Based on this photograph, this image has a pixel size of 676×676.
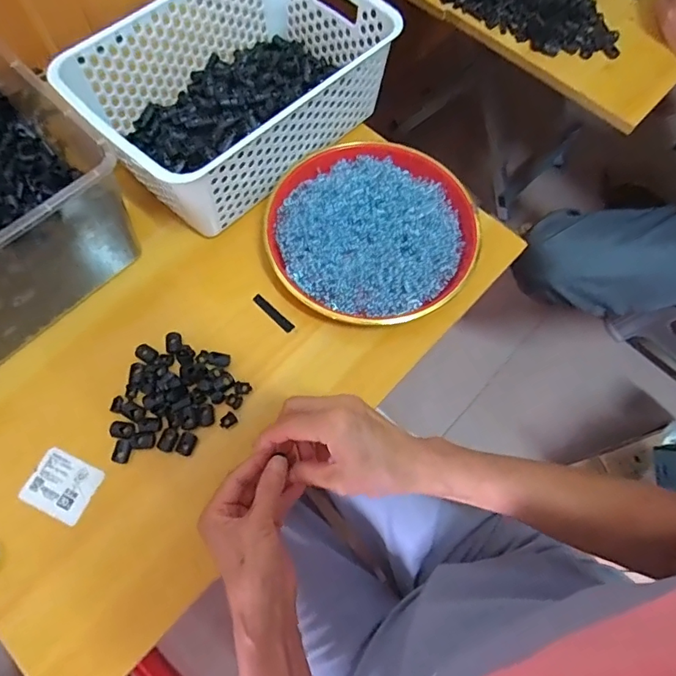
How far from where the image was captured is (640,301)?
2.297 feet

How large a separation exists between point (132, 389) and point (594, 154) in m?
1.22

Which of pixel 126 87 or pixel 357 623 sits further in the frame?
pixel 126 87

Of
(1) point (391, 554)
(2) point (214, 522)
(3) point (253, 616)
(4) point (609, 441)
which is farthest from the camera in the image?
(4) point (609, 441)

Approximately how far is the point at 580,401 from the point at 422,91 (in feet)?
2.61

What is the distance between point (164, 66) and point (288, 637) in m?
0.58

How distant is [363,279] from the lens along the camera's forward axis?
1.603 feet

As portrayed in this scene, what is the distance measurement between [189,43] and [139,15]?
0.06 meters

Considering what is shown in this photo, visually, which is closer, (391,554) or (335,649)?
(335,649)

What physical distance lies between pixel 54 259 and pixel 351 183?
298 millimetres

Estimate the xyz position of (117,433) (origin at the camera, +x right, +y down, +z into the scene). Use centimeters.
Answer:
(-19.9, 8.6, 43.6)

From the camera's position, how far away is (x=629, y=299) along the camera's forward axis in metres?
0.70

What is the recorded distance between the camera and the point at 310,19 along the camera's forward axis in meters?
0.58

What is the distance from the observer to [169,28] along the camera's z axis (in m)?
0.52

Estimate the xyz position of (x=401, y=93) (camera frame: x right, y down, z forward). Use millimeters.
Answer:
(152, -589, 1163)

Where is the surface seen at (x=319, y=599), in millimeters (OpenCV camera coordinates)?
(-17, 243, 448)

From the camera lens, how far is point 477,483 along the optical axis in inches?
14.14

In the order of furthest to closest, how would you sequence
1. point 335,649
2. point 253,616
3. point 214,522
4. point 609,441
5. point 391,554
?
point 609,441 > point 391,554 > point 335,649 > point 214,522 > point 253,616

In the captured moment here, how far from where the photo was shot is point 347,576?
0.47 meters

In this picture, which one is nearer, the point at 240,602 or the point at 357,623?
the point at 240,602

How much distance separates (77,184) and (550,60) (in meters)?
0.60

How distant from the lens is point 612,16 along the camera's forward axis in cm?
66.3

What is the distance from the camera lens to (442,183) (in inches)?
20.90
